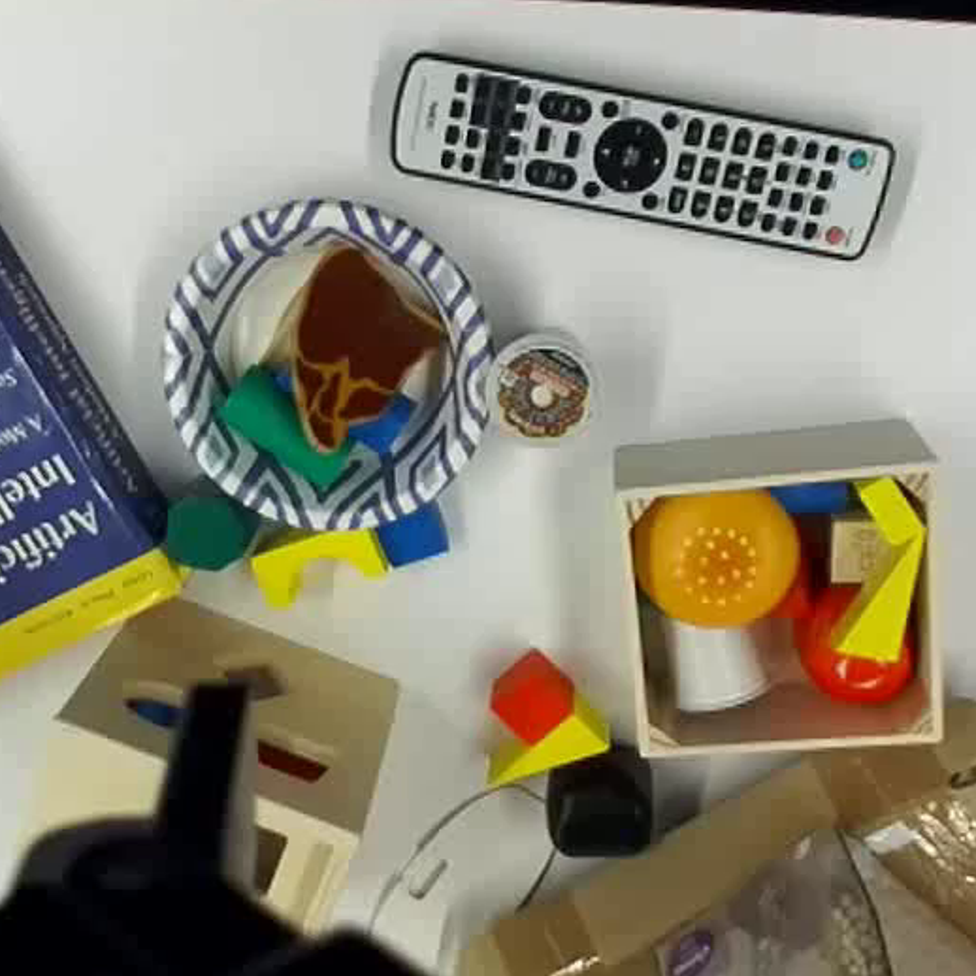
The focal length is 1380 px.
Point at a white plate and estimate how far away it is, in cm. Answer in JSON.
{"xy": [193, 357], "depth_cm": 63.4}
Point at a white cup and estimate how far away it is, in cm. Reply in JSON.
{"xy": [718, 666], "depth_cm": 64.7}
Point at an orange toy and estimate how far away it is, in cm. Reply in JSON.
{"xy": [724, 556], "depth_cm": 60.6}
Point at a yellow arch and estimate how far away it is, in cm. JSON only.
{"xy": [294, 551], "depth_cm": 66.1}
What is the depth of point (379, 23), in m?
0.593
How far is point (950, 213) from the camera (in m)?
0.589
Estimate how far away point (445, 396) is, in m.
0.633
